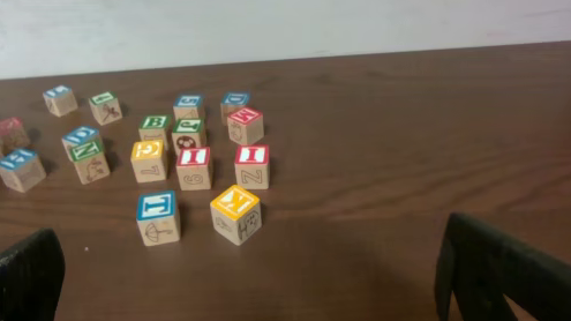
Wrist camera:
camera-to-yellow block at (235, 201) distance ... 0.305 meters.
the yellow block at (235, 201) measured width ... 0.029 meters.
